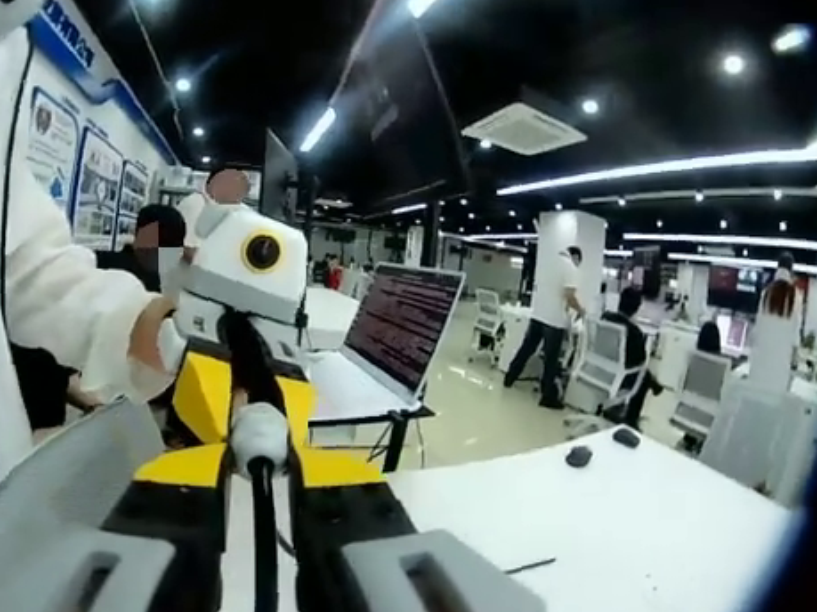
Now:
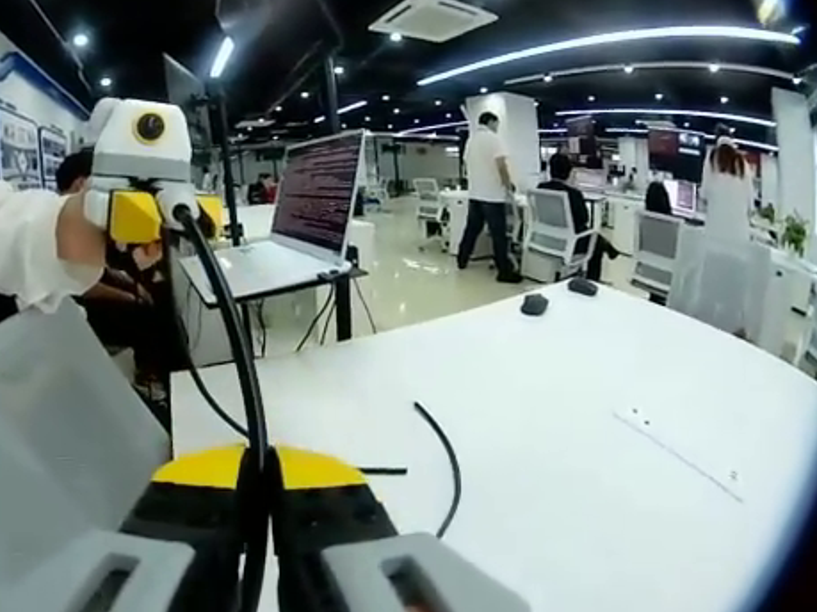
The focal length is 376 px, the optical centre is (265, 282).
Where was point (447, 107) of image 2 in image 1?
[520, 218]
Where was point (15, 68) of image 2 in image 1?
[114, 95]
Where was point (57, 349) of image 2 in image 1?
[125, 454]
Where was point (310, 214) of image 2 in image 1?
[390, 342]
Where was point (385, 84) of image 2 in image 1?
[465, 188]
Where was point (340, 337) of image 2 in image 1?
[388, 461]
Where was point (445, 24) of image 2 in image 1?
[536, 138]
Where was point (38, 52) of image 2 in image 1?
[139, 86]
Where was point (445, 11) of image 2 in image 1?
[538, 126]
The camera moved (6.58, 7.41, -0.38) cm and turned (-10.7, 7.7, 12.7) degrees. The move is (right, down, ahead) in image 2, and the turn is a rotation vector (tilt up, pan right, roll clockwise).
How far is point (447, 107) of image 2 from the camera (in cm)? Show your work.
In image 1: (520, 218)
Lens distortion: too large to triangulate
Depth by eye: about 495.2 cm
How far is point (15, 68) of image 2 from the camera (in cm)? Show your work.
In image 1: (114, 95)
Lens distortion: too large to triangulate
Depth by eye: about 208.0 cm
